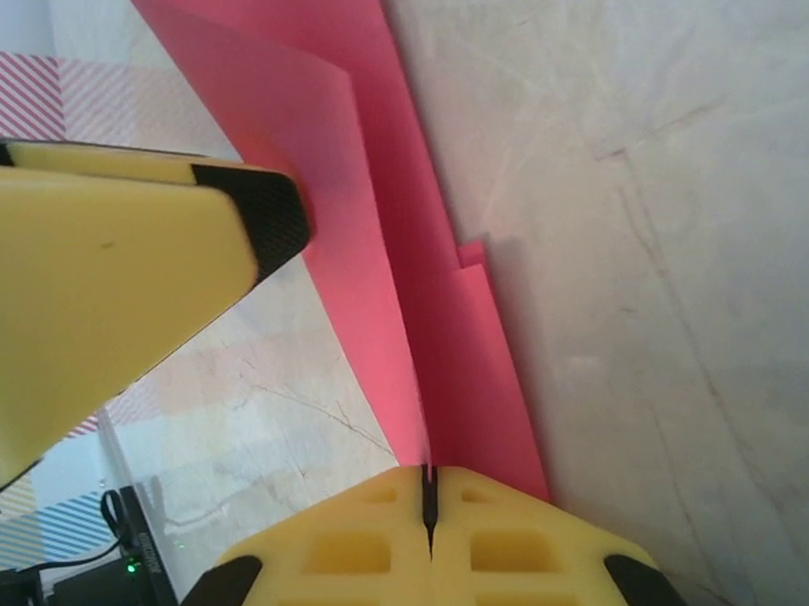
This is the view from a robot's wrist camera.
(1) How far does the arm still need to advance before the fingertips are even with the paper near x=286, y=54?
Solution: ~0.043 metres.
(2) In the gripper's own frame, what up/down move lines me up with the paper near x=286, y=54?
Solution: Up by 0.068 metres.
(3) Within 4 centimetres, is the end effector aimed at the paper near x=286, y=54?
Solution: No.
